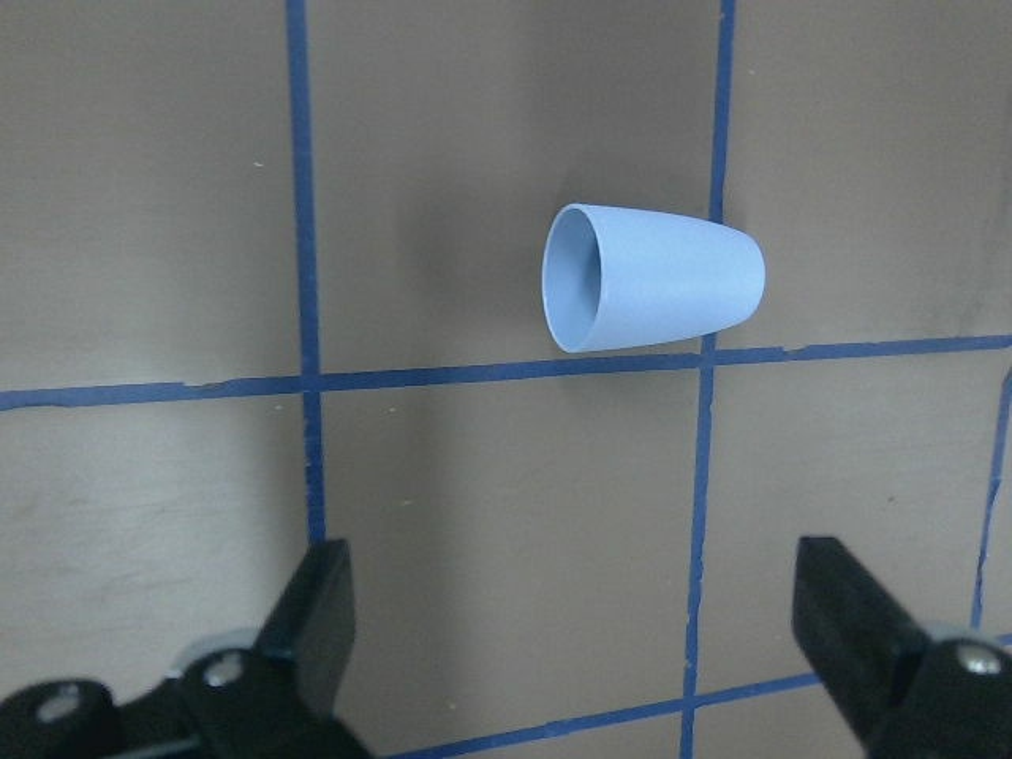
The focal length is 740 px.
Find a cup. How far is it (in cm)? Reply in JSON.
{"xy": [634, 277], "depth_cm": 36.5}
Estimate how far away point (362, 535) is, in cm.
42.9
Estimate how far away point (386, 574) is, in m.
0.437
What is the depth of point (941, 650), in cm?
10.3
